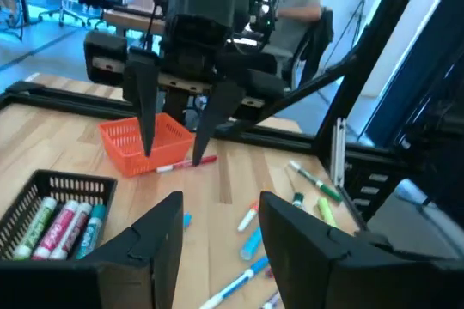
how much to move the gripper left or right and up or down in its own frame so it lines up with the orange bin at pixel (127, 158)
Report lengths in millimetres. 123 mm to the left, 98 mm down.
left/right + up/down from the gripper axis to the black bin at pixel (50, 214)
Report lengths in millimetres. 210 mm to the left, 144 mm down.
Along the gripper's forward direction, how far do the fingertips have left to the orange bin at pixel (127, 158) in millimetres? 321 mm.
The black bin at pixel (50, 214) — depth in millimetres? 373 mm.
